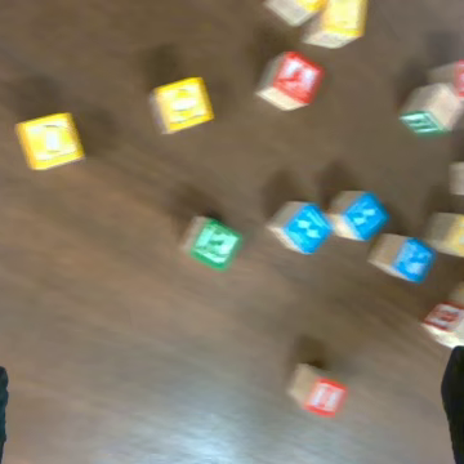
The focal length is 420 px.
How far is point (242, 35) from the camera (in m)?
0.327
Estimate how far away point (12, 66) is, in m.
0.287
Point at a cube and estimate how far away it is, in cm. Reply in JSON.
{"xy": [290, 83], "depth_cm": 31.0}
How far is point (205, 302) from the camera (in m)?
0.345
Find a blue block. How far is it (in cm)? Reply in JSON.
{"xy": [415, 257], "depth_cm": 35.9}
